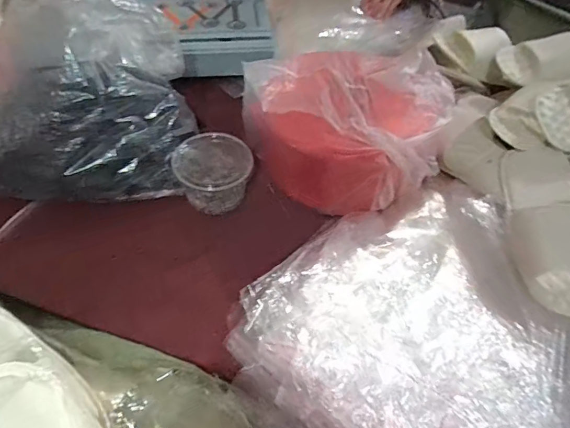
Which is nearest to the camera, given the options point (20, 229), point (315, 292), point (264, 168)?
point (315, 292)

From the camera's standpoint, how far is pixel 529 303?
0.51 metres

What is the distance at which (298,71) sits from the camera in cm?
64.8

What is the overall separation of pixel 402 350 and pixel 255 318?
16.2 centimetres

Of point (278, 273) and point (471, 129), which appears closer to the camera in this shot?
point (278, 273)

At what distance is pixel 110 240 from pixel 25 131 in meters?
0.18

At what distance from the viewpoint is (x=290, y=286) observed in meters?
0.48

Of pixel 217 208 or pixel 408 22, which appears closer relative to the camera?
pixel 217 208

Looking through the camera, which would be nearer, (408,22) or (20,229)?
(20,229)

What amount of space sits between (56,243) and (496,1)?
1257 mm

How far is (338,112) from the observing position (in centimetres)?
55.3

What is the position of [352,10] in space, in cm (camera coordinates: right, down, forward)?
(15.1, -45.4, 91.9)

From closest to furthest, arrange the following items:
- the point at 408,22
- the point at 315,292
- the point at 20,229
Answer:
the point at 315,292 → the point at 20,229 → the point at 408,22

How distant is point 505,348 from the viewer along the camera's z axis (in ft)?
1.58

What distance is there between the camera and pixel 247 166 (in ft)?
1.98

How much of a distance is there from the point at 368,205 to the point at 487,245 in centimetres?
16.9

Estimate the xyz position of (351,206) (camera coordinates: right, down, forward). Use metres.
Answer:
(0.098, -0.010, 0.609)

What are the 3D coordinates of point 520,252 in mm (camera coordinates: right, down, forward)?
(306, 50, 536)

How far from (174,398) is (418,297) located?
0.31m

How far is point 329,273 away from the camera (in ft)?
1.59

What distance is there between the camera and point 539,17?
102.1 centimetres

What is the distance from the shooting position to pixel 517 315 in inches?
19.88

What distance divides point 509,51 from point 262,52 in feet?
1.40
